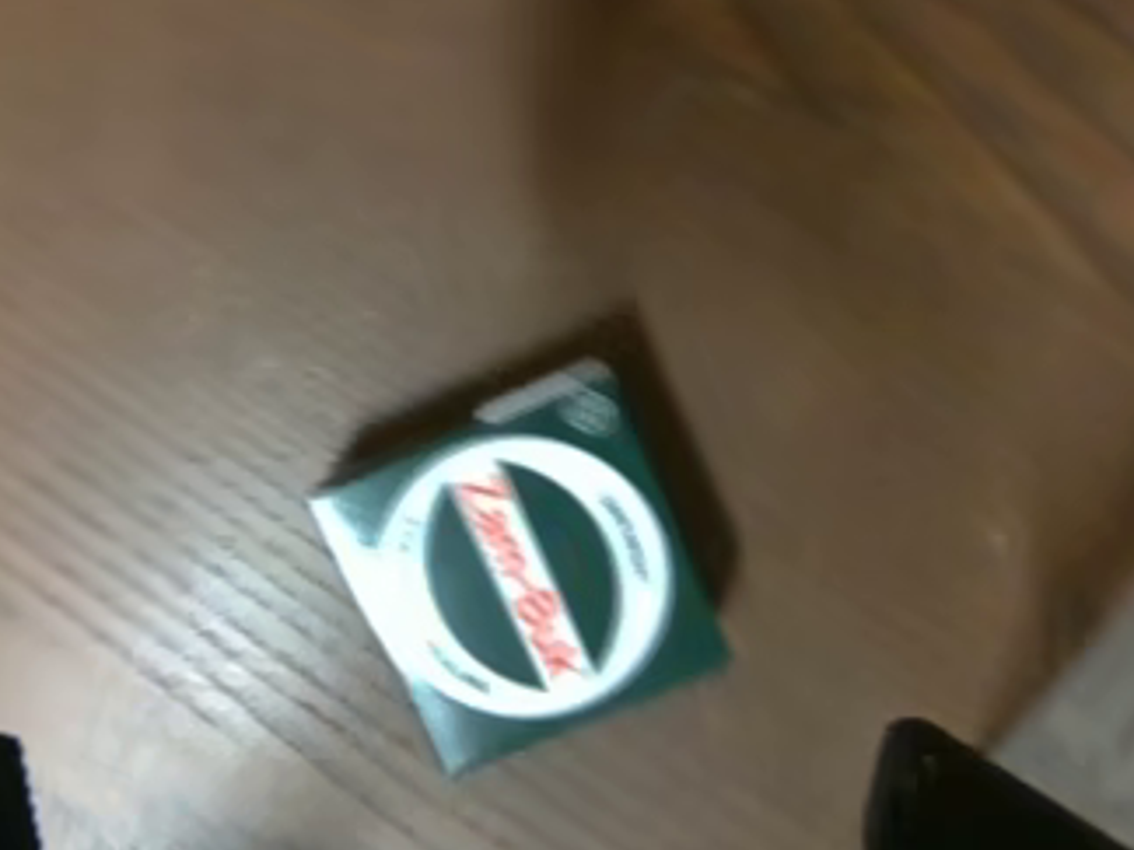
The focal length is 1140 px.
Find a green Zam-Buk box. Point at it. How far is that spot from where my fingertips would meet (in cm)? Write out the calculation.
Where the fingertips would meet: at (409, 785), depth ≈ 9.5 cm
Green Zam-Buk box: at (502, 536), depth ≈ 21.9 cm
Ahead = object depth - fingertip depth = 21.9 - 9.5 = 12.4 cm
Right of the fingertips ≈ 1.7 cm
Down from the fingertips ≈ -0.4 cm
Total distance = √(ahead² + right² + down²) = √(12.4² + 1.7² + (-0.4)²) = 12.5 cm
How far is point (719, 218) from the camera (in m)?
0.232
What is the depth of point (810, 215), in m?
0.230
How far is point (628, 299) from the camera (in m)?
0.236
